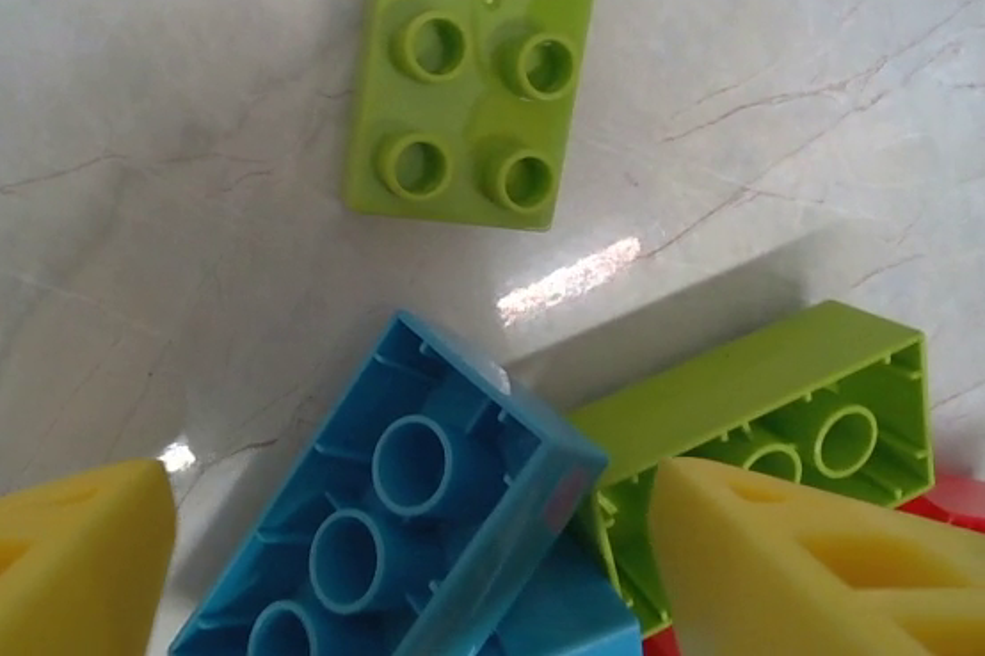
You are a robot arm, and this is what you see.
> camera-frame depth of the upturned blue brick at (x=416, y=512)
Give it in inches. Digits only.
3.5
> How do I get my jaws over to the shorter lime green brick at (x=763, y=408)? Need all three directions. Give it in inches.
2.1 right, 0.0 up, 0.6 forward
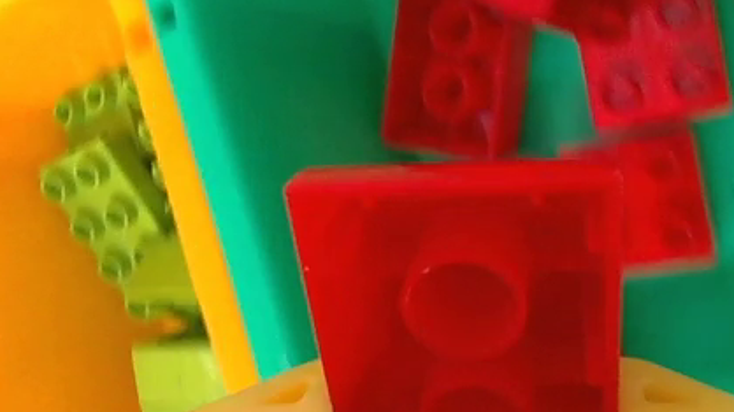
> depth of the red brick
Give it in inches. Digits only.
2.7
